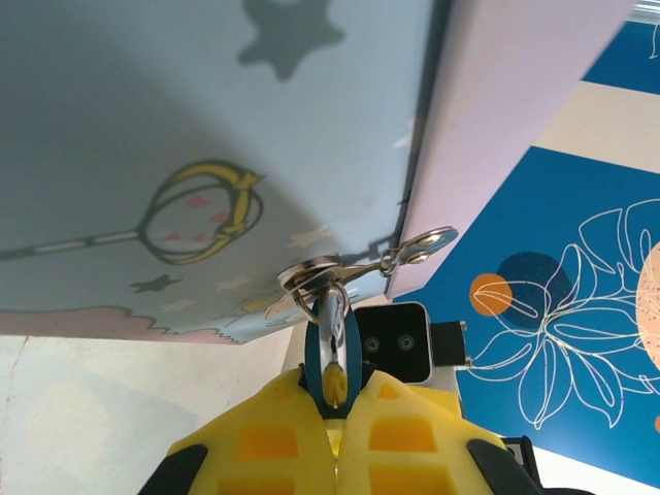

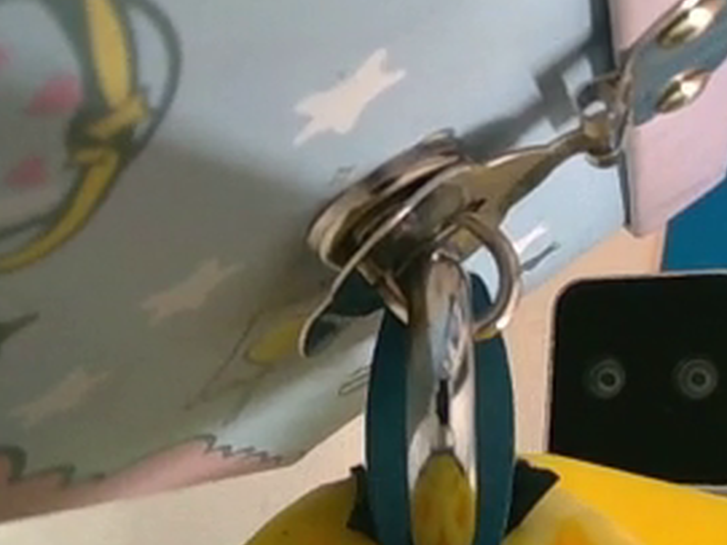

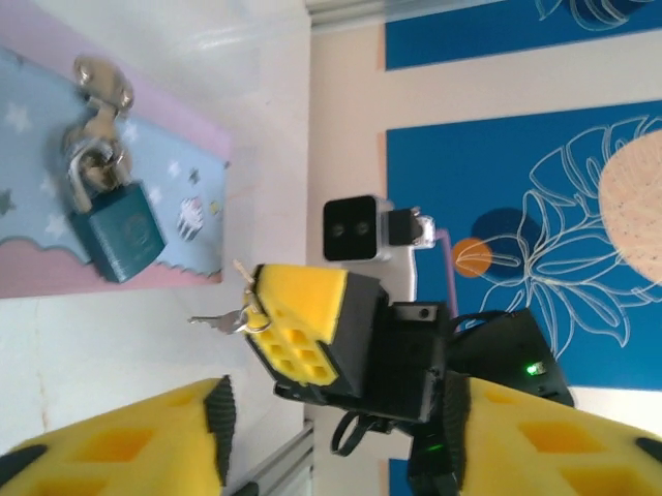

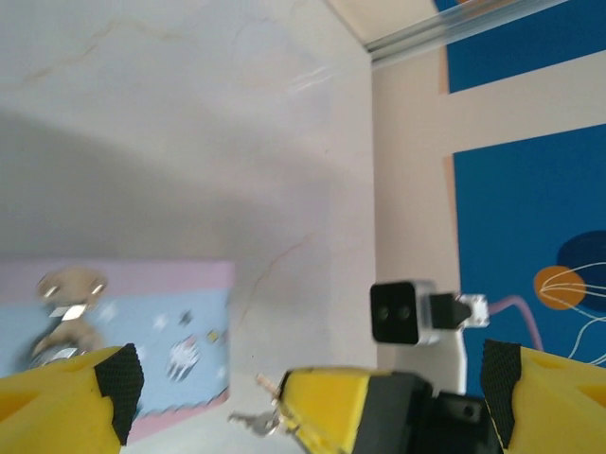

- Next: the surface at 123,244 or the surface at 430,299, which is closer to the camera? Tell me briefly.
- The surface at 430,299 is closer.
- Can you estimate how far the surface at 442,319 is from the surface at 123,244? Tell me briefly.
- About 9.2 inches apart.
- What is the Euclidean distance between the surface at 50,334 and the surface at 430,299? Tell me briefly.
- Just about 7.9 inches.
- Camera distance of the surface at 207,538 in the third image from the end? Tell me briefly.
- It's about 14.5 inches away.
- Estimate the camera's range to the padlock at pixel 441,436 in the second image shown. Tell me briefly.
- Roughly 3.2 inches from the viewpoint.
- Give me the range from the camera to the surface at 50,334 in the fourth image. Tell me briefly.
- I'd say 4.9 inches.
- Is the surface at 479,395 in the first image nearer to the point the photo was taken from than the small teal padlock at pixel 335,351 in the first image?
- Nope
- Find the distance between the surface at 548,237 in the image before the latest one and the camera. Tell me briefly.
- Estimated at 24.1 inches.
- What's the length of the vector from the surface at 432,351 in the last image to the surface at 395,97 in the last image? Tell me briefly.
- Around 23.5 inches.
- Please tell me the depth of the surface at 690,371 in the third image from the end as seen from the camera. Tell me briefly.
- Depth: 8.1 inches.
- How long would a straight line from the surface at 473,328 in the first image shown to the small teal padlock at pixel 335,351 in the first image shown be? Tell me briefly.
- That's roughly 22.2 inches.
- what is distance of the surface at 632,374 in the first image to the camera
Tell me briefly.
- Depth: 21.6 inches.
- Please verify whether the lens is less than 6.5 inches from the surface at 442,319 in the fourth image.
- Nope
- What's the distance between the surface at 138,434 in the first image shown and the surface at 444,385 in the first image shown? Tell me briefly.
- I'd say 7.3 inches.
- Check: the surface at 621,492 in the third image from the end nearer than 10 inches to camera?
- Yep
